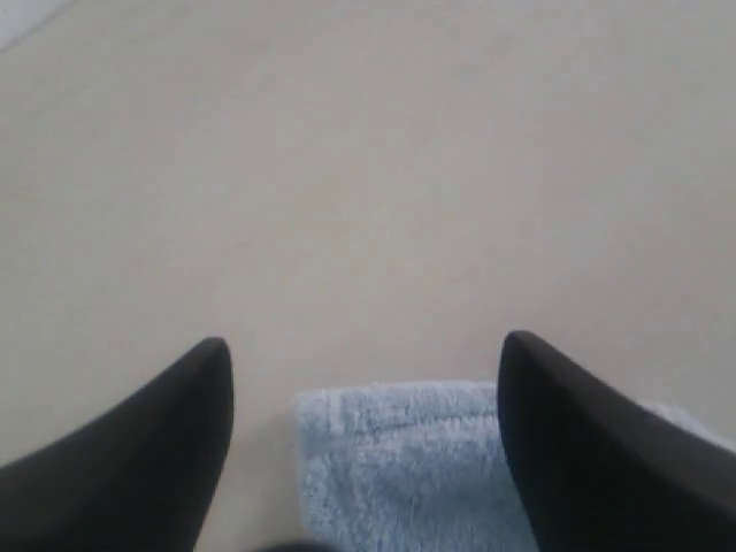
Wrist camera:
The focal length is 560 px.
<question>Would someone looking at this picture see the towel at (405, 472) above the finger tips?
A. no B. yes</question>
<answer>A</answer>
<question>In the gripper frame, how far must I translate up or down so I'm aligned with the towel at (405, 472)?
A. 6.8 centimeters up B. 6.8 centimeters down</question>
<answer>B</answer>
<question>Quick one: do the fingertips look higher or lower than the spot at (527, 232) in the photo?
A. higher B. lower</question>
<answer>B</answer>
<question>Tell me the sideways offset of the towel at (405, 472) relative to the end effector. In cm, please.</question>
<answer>1.2 centimeters to the right</answer>
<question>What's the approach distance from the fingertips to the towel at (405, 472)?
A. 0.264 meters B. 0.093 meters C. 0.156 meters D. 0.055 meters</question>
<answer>D</answer>
